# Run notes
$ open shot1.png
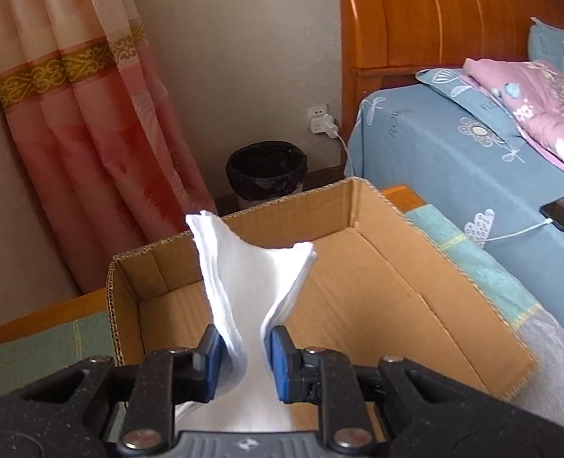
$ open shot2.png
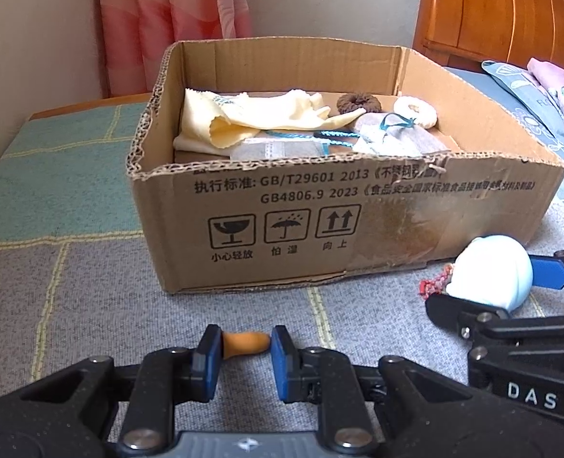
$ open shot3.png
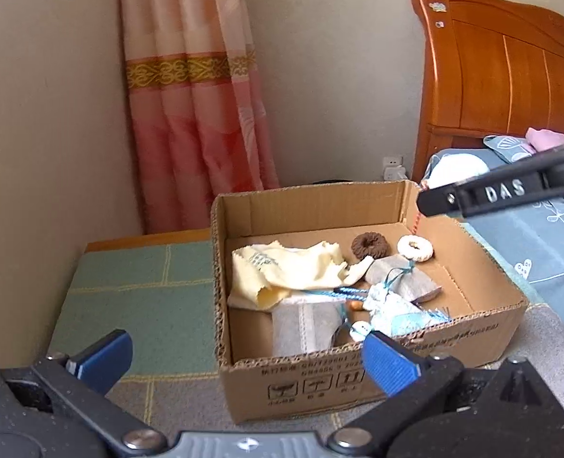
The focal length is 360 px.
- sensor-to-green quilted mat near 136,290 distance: 37.8 centimeters.
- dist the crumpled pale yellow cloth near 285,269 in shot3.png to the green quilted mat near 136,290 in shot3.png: 17.1 centimeters.
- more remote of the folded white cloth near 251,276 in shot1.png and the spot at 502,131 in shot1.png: The spot at 502,131 in shot1.png.
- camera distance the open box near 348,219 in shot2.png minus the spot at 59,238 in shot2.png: -3.8 centimeters.
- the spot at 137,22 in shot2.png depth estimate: 62.0 centimeters.
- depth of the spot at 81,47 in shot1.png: 51.2 centimeters.
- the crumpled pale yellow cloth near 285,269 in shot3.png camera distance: 36.2 centimeters.
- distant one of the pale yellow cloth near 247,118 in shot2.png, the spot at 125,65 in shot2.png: The spot at 125,65 in shot2.png.
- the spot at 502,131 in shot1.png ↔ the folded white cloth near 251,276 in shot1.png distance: 98.1 centimeters.
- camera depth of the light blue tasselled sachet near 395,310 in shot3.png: 29.2 centimeters.
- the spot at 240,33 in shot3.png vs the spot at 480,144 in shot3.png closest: The spot at 240,33 in shot3.png.
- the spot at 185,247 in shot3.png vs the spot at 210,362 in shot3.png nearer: The spot at 210,362 in shot3.png.
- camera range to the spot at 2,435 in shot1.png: 4.3 centimeters.
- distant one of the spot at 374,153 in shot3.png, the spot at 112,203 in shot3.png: The spot at 374,153 in shot3.png.
